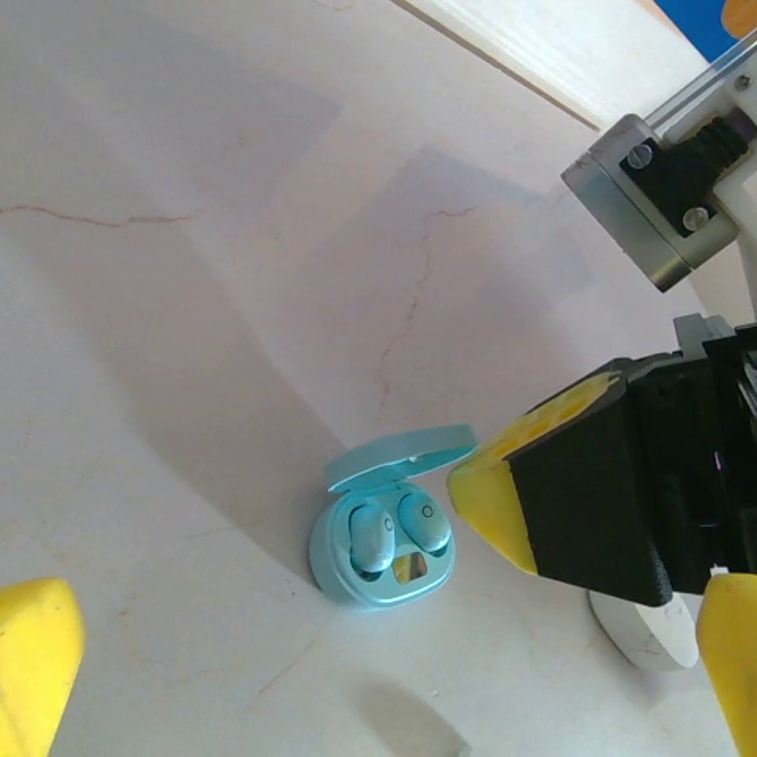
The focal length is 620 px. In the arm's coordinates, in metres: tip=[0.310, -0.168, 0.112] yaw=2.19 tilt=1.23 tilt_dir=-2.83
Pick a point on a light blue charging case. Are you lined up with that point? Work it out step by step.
Light blue charging case: at (374, 472)
Going straight down, the gripper lands at: (133, 707)
Error right in the image ≈ 0.051 m
Error up in the image ≈ 0.072 m
Image right, in the arm's axes = (cos(yaw), sin(yaw)) = (cos(2.19), sin(2.19)) = (-0.580, 0.814)
Image up, in the arm's axes = (-sin(yaw), cos(yaw)) = (-0.814, -0.580)
Move = error right × image right + error up × image up = 0.051 × (-0.580, 0.814) + 0.072 × (-0.814, -0.580) = (-0.088, 0.000) m
Goal = tip + move = (0.310, -0.168) + (-0.088, 0.000) = (0.222, -0.168) m
Length of the move = √((-0.088)² + 0.000²) = 0.088 m
Lined up (within 0.02 m)? 0.088 ≥ 0.02, so no
